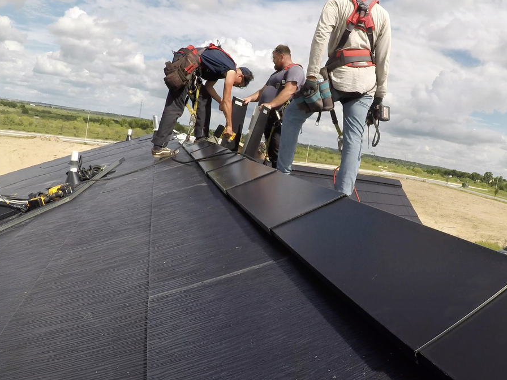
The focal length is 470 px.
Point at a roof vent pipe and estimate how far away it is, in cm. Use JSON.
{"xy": [73, 169], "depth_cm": 390.2}
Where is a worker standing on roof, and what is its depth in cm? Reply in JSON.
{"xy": [346, 67], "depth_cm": 333.1}
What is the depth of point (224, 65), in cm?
464.1
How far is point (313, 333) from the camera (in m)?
1.551
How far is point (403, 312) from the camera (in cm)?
149.3
